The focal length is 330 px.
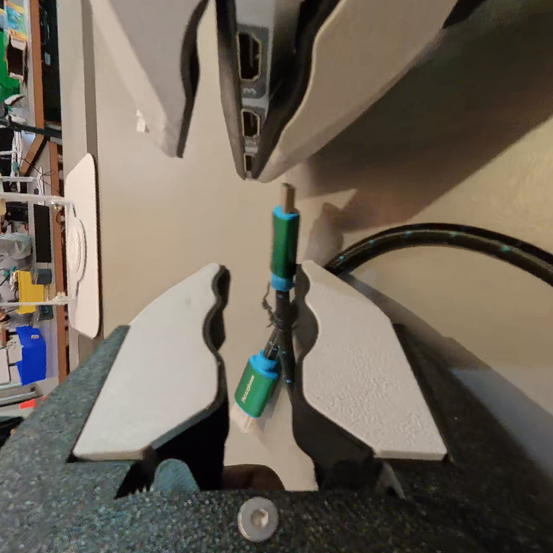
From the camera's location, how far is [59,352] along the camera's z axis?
1.412 m

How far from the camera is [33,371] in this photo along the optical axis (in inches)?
63.09

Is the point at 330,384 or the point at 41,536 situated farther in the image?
the point at 330,384

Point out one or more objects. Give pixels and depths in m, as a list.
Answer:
- grey multi-port hub (251,66): 0.080 m

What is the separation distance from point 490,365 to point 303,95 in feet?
0.306

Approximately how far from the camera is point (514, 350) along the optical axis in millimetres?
99

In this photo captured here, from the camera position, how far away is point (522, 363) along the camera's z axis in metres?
0.098

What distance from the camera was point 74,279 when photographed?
0.459m

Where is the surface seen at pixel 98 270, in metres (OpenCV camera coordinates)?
(-0.217, -0.005, 0.398)

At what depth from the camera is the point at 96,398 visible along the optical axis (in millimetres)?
70

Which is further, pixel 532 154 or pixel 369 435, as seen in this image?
pixel 532 154

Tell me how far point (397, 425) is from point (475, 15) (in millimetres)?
121

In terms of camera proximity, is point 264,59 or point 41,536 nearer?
point 41,536

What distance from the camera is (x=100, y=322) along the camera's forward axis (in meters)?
0.397

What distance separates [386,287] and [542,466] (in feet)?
0.222

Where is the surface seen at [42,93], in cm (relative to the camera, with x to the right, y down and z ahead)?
(-99.1, -76.3, 140.3)

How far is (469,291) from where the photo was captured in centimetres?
10.8

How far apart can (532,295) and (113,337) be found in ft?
0.379
